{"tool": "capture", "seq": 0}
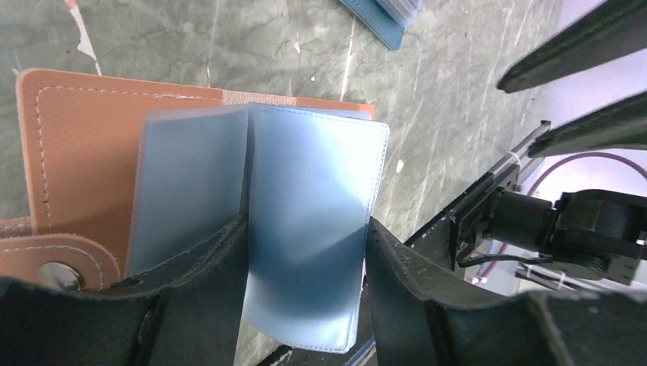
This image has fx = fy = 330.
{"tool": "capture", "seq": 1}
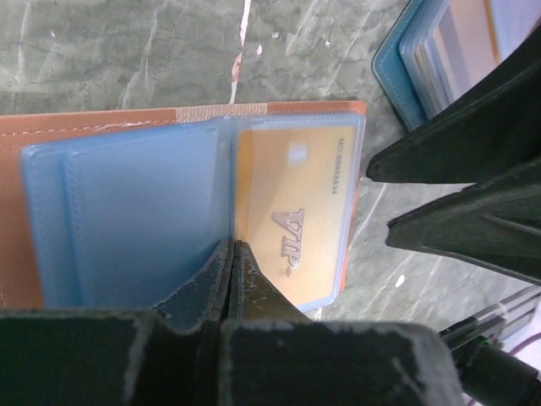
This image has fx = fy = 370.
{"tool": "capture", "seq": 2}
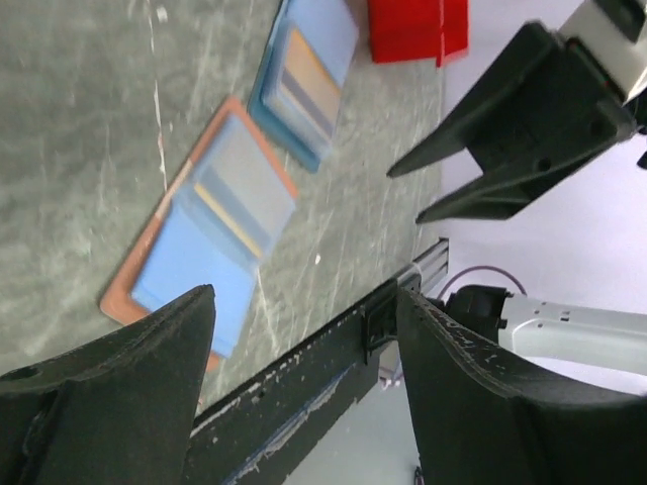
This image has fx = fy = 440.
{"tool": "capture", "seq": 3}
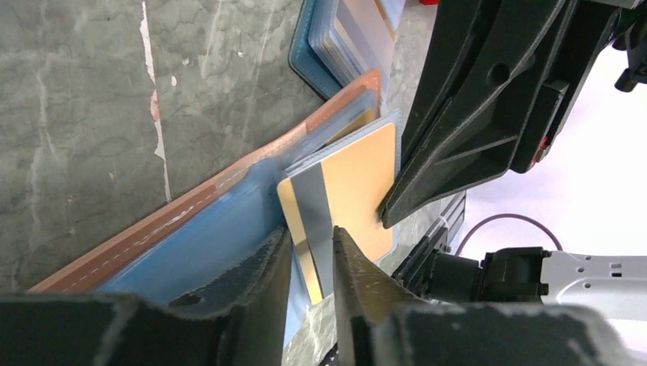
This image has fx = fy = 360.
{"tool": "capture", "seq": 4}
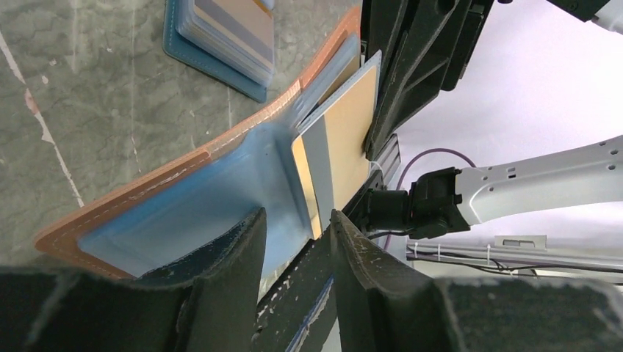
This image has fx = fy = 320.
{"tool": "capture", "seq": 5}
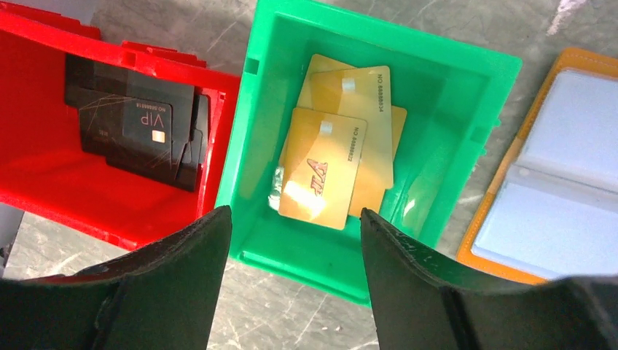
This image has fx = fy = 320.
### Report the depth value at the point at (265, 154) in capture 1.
14.0 cm

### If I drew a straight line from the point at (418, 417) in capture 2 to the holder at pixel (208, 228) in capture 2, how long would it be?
19.7 cm

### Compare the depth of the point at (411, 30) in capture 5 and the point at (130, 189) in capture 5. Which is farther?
the point at (130, 189) in capture 5

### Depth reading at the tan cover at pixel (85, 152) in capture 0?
10.3 cm

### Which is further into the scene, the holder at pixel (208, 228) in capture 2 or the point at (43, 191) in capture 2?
the holder at pixel (208, 228) in capture 2

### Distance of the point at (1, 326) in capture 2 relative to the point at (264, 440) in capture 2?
24.8 cm

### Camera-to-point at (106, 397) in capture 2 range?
7.4 cm

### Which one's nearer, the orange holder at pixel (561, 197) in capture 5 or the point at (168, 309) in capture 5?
the point at (168, 309) in capture 5

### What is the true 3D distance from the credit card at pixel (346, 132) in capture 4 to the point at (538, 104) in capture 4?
62.5 cm

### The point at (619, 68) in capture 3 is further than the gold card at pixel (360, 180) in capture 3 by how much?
39.6 cm

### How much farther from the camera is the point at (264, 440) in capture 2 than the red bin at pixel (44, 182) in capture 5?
15.4 cm

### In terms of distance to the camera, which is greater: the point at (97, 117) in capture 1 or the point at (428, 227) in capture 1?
the point at (428, 227) in capture 1

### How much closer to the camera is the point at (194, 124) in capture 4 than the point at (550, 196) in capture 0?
40.0 cm

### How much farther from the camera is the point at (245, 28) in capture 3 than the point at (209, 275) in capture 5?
4.0 cm

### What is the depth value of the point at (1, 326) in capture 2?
18.8 cm

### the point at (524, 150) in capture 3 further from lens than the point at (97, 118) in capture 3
yes

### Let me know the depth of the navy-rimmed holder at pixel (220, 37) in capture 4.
21.3 cm

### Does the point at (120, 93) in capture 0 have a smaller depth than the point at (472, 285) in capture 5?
no

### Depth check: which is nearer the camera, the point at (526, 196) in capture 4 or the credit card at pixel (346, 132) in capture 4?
the credit card at pixel (346, 132) in capture 4

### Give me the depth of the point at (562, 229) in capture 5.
21.6 cm

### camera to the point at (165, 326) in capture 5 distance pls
8.1 cm

